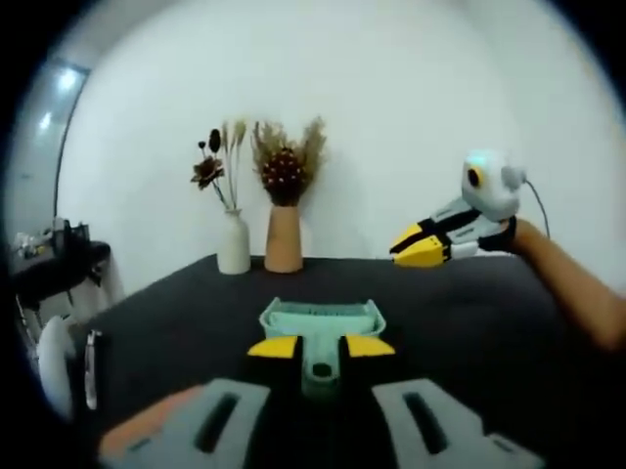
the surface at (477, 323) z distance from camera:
20.7 cm
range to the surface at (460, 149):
53.1 cm
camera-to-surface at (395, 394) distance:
4.8 cm
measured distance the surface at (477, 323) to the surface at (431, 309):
8.0 cm
